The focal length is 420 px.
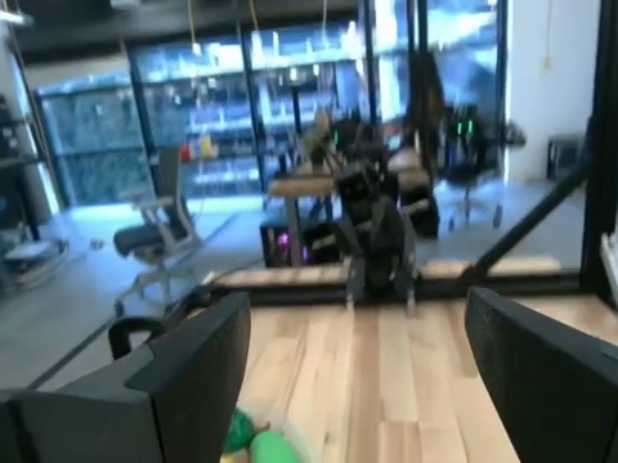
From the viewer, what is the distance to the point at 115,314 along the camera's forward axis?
9.755 feet

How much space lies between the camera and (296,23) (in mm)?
4514

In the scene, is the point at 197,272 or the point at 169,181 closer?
the point at 169,181

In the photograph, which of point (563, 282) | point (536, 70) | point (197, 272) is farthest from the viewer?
point (536, 70)

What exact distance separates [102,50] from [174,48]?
0.857 meters

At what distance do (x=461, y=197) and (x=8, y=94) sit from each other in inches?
200.08

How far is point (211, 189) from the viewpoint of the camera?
16.751ft

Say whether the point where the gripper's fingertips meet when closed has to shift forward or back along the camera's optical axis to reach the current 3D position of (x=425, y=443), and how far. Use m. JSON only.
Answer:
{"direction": "forward", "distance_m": 0.331}

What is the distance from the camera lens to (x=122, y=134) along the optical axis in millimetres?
5037

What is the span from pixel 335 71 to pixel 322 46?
0.954ft

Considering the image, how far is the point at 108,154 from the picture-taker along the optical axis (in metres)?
5.120

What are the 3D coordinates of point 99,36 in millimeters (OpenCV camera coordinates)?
(-2369, -2210, 4759)

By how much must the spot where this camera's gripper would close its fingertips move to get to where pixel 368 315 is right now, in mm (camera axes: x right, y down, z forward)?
(92, 126, 614)

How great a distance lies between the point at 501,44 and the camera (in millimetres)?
4565

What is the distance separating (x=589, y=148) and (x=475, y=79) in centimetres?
457.5

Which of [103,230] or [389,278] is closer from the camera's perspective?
[389,278]

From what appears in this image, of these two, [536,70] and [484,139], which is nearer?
[484,139]

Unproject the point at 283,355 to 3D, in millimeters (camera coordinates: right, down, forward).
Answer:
(-38, 190, 638)

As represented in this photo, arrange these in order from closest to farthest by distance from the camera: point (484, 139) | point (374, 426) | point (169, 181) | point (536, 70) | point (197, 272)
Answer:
point (374, 426) → point (484, 139) → point (169, 181) → point (197, 272) → point (536, 70)

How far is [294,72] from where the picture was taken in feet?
15.273

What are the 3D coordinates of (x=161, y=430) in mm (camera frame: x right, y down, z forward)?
(-22, 29, 61)

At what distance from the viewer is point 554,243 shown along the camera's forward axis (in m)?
3.266

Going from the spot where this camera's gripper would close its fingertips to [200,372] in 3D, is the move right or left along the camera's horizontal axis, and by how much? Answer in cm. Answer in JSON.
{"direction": "left", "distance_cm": 3.1}

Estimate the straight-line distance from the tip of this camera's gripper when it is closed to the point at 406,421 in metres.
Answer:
0.427

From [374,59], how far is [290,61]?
3.008 feet

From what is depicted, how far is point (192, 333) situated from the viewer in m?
0.080

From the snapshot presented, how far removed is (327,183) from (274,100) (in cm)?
299.7
